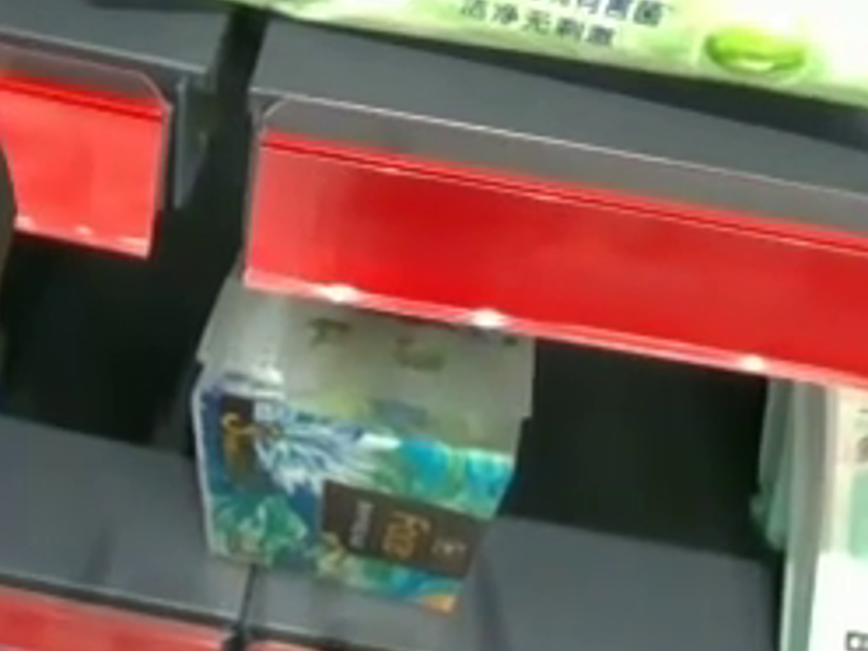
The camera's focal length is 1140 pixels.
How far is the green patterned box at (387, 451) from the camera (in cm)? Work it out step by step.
Physical size ≈ 13.1 cm
Edge pixels: (195, 404), (508, 481)
Size in pixels = √((508 - 195)² + (481 - 404)²) = 322 px
Distance = focal length · physical size / size in pixels = 1140 · 13.1 / 322 = 46.4 cm
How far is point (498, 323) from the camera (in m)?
0.276
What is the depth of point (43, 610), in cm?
61.1
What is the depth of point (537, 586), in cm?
61.0
